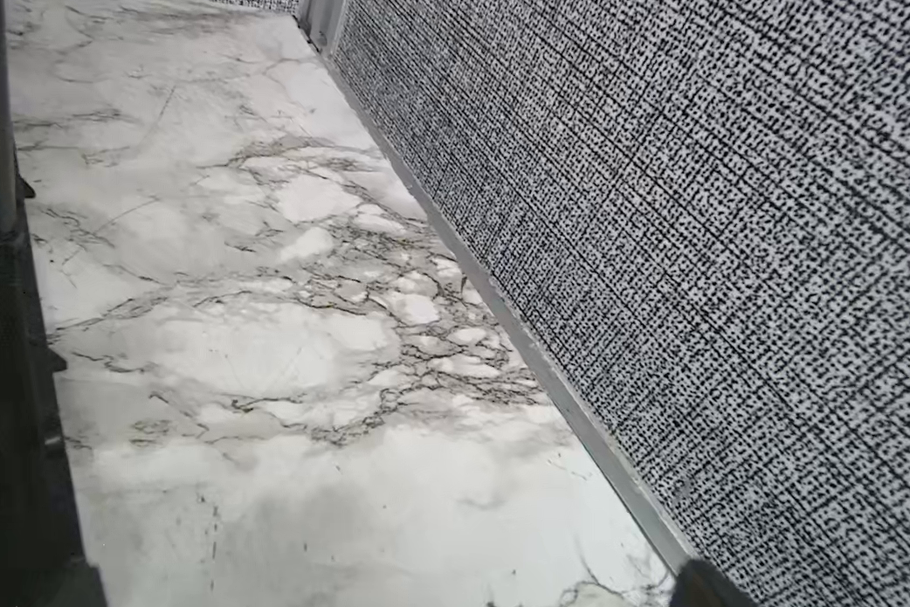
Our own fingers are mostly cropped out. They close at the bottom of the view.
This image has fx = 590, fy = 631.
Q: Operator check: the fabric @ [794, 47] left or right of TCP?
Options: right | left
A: right
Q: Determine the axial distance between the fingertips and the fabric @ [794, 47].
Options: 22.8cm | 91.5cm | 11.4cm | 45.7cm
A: 22.8cm
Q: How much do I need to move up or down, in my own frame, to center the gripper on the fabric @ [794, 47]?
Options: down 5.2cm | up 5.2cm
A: up 5.2cm
